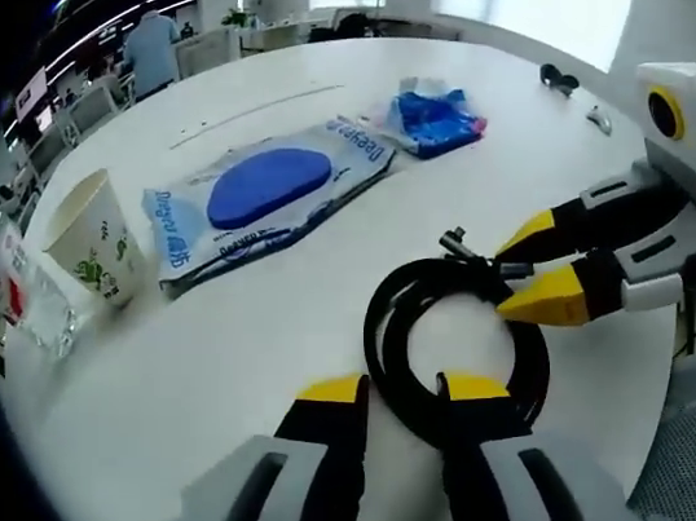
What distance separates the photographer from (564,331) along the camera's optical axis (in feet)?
0.437

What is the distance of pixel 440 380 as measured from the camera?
4.79 inches

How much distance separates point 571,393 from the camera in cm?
10.8

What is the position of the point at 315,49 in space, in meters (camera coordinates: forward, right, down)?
(0.671, -0.136, -0.654)

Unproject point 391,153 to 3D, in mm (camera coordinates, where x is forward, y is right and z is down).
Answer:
(221, 35, -92)

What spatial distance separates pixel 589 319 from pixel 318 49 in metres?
0.922

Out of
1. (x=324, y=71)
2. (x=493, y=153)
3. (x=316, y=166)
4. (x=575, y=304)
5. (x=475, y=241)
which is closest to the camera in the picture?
(x=575, y=304)

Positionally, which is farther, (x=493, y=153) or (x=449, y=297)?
(x=493, y=153)

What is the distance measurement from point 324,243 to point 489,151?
221 millimetres

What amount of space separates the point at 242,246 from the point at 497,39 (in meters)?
2.537

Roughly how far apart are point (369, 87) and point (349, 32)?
2264 mm

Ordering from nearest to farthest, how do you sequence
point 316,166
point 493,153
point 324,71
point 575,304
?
1. point 575,304
2. point 316,166
3. point 493,153
4. point 324,71

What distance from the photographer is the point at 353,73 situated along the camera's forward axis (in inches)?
17.72

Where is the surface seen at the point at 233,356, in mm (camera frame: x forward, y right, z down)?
(138, -66, 53)

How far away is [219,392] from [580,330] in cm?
22.8

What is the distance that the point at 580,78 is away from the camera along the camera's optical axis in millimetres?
1097

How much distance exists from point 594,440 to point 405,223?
20.2cm

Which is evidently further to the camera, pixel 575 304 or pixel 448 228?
pixel 448 228

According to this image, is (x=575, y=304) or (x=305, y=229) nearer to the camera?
(x=575, y=304)

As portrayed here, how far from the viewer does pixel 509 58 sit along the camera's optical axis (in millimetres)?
905

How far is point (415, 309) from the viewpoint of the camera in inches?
5.80

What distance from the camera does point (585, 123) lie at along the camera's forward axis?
0.405m

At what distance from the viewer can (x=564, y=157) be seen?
0.275 meters
